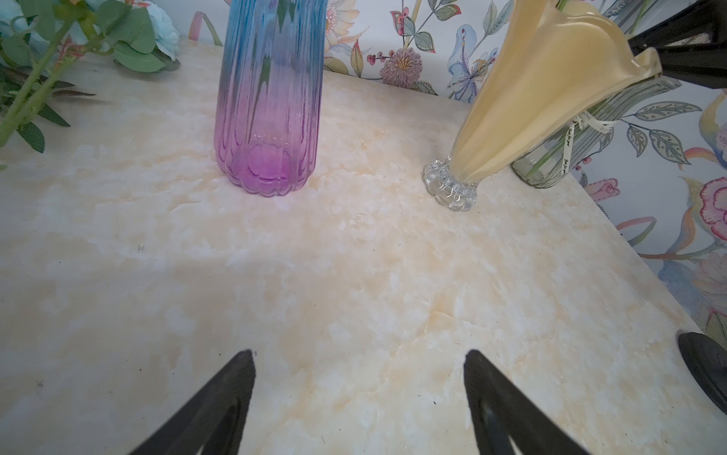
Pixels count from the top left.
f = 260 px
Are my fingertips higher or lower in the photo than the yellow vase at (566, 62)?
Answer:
In the photo, the fingertips appear lower than the yellow vase at (566, 62).
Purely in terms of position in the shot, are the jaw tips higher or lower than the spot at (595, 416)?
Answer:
In the shot, the jaw tips appear higher than the spot at (595, 416).
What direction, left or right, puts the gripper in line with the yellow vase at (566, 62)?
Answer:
I'd say right.
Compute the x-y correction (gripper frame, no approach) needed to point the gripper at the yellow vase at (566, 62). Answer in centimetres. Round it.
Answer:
Move the gripper 18 centimetres to the right and 10 centimetres up.
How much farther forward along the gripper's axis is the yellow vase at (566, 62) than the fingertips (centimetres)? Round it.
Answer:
19 centimetres from the fingertips.
